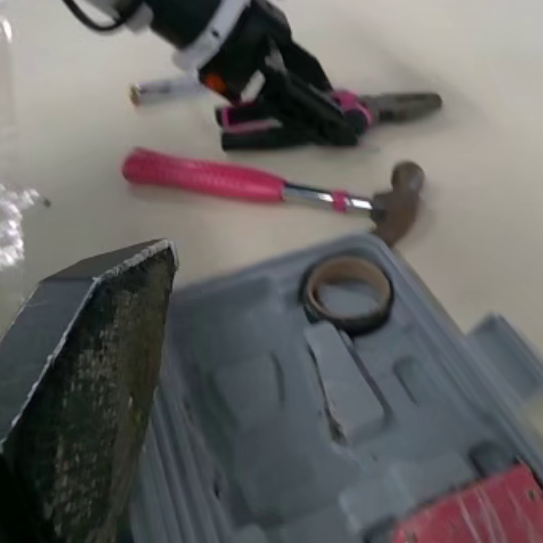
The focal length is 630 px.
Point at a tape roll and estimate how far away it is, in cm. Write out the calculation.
Location: (340, 269)
Opposite edges: (304, 278), (390, 308)
Apparent size = √((390 - 304)² + (308 - 278)²) = 91 px
True size ≈ 4.3 cm
Distance = focal length · true size / apparent size = 630 · 4.3 / 91 = 29.8 cm
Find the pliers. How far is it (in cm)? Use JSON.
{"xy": [249, 126], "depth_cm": 40.2}
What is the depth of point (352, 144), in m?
0.406
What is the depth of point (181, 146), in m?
0.425
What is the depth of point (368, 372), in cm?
27.2
